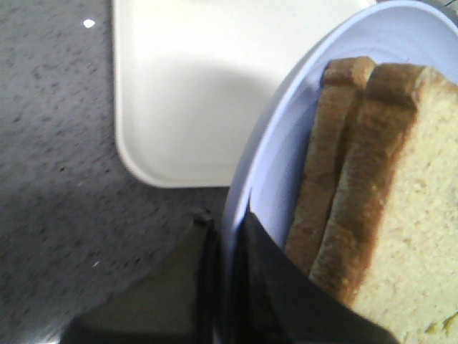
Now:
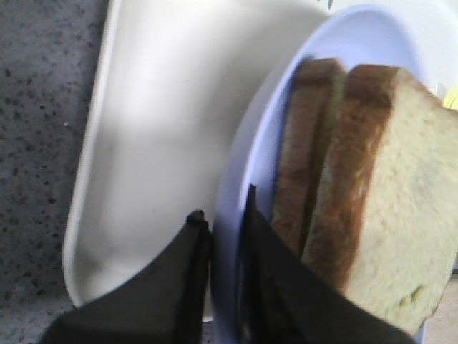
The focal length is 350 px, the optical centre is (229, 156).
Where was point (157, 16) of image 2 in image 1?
[128, 21]
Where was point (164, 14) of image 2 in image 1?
[132, 20]
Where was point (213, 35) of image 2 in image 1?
[165, 29]
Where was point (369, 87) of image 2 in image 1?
moved
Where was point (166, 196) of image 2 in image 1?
[160, 123]
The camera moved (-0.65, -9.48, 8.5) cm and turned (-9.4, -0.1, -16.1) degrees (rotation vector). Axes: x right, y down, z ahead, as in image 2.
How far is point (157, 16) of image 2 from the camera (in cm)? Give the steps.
Same point in image 1: (128, 21)
Lens distortion: small
Without the rotation = (128, 21) rotated by (9.4, 0.1, 16.1) degrees = (173, -75)
Parallax in y = -75 - 16 = -91 px
Pixels from centre = -75 - 156 = -231 px
Depth = (focal length · move down - pixels from centre · move ahead) / parallax = (350 · (-9.48) - (-231) · 8.5) / (-91) = (-3318 - (-1963.5)) / (-91) = -1354.5 / (-91) = 14.9 cm
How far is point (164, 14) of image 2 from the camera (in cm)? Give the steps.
Same point in image 1: (132, 20)
Lens distortion: small
Without the rotation = (132, 20) rotated by (9.4, 0.1, 16.1) degrees = (178, -75)
Parallax in y = -75 - 14 = -89 px
Pixels from centre = -75 - 156 = -231 px
Depth = (focal length · move down - pixels from centre · move ahead) / parallax = (350 · (-9.48) - (-231) · 8.5) / (-89) = (-3318 - (-1963.5)) / (-89) = -1354.5 / (-89) = 15.2 cm
